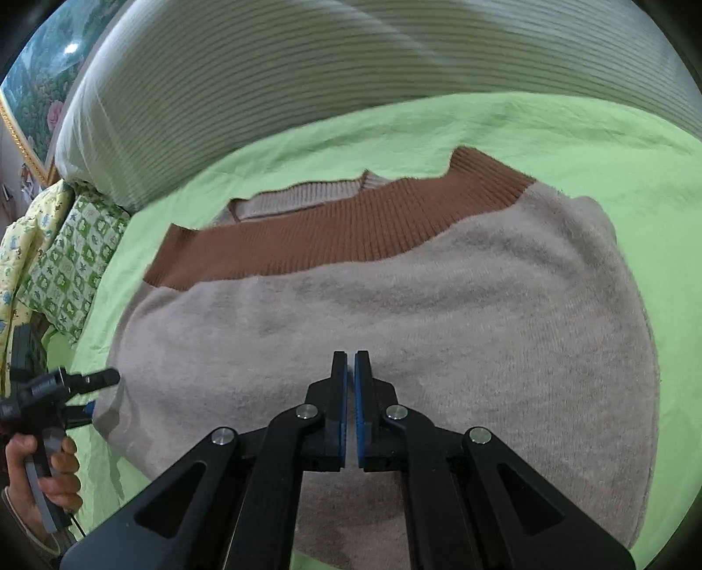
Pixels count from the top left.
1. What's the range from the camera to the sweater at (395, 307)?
14.0 centimeters
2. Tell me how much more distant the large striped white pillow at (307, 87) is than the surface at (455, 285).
10.7 centimeters
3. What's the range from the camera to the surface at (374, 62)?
20.5 centimeters
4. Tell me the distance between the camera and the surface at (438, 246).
14.7 centimeters
